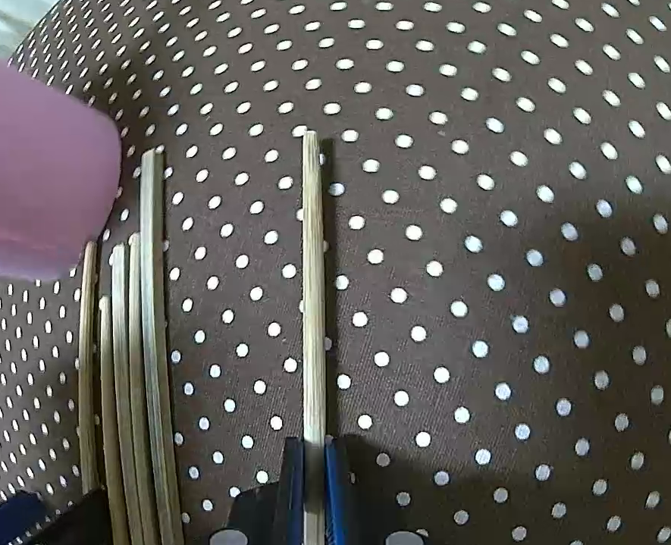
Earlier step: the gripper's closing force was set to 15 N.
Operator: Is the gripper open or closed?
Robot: The gripper is closed around a thin wooden stick.
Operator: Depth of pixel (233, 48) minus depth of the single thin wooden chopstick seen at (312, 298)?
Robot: Approximately 30 mm
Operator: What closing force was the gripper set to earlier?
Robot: The gripper's closing force was set to 15 N.
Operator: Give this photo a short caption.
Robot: Gripper holding a thin wooden stick
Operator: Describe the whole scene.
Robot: A gripper at the bottom of the view holds a thin wooden stick over a dark brown cloth with white polka dots. Several similar sticks lie side by side on the left, next to a smooth pinkish-purple object that is partly out of view.
